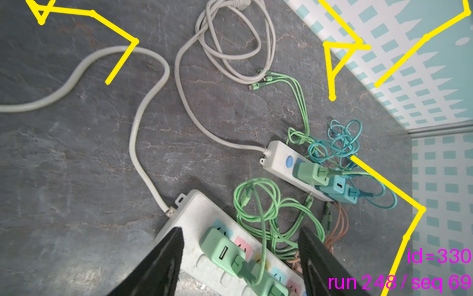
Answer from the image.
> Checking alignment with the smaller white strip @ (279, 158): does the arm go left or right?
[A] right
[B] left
[A]
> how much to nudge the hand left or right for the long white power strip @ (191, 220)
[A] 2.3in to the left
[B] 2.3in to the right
[A]
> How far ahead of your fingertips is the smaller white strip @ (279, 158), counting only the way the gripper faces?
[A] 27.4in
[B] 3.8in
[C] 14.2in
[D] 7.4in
[D]
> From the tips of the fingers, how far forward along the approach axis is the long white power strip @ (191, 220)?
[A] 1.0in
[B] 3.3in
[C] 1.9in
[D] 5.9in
[B]
